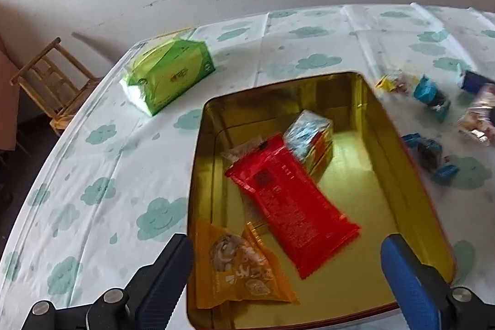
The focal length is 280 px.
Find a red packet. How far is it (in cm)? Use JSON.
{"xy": [310, 228], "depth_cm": 21.6}
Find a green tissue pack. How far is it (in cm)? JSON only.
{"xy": [167, 69], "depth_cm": 37.3}
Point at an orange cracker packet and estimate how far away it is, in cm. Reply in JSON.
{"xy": [233, 267], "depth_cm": 18.8}
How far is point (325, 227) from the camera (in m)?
0.217
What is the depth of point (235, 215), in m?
0.253
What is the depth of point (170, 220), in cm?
25.9
